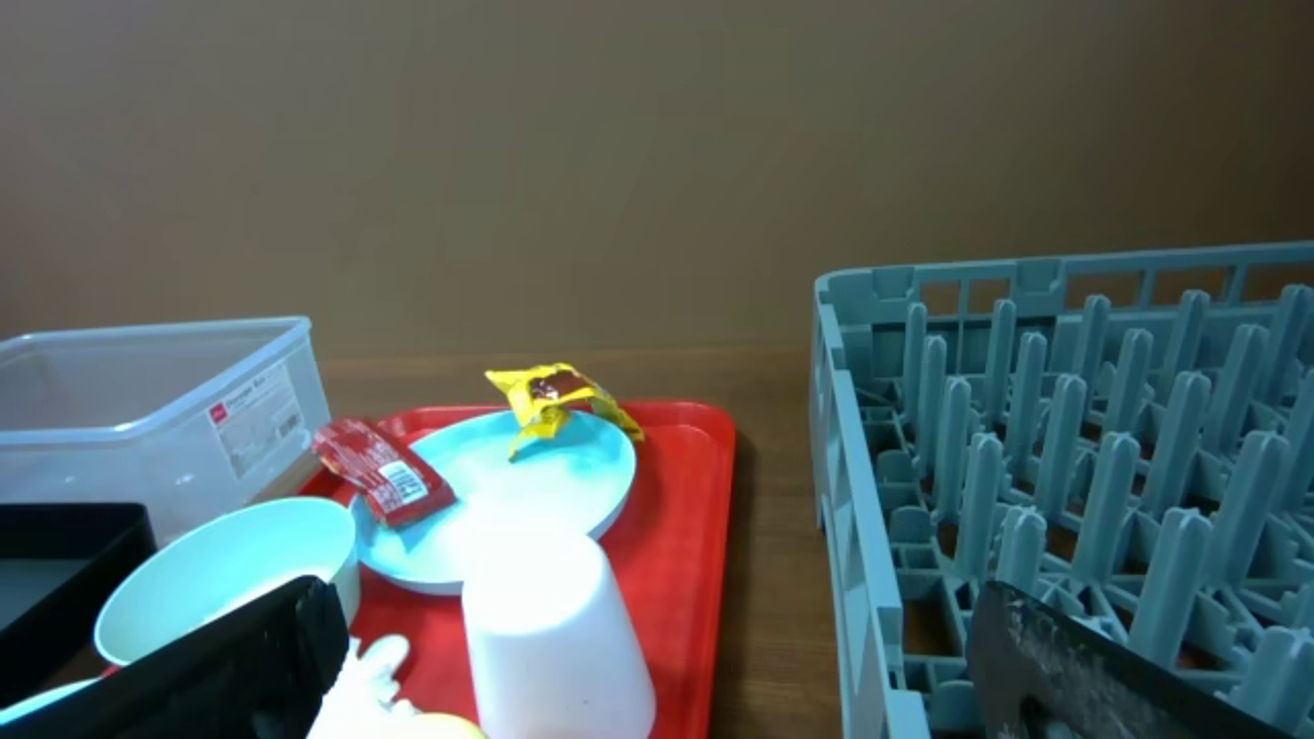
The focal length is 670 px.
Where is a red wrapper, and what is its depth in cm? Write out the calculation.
Position in the image: (362, 452)
Endpoints: (362, 489), (406, 445)
Size in pixels = sqrt((406 - 362)**2 + (489 - 445)**2) = 62 px
Physical size ~ 4.1 cm
Depth = focal length * physical size / size in pixels = 670 * 4.1 / 62 = 44.3 cm
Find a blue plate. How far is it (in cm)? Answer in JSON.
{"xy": [559, 489], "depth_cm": 44.1}
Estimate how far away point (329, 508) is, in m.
0.381
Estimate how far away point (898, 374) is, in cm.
48.3
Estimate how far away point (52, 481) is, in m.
0.422
